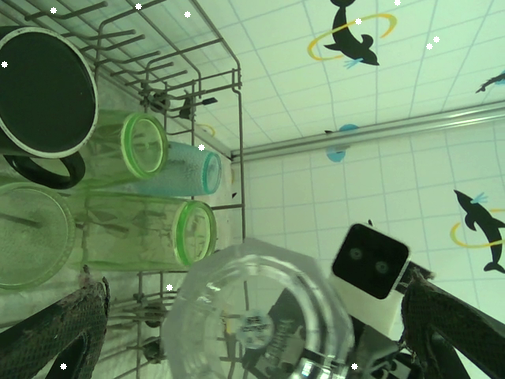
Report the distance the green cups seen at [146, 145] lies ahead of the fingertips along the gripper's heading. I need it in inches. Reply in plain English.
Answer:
In the pointing direction, the distance still to close between the jaws and the green cups seen at [146, 145] is 8.5 inches.
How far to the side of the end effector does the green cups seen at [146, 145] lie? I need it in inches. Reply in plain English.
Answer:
The lateral offset of the green cups seen at [146, 145] from the gripper fingertips is 4.1 inches left.
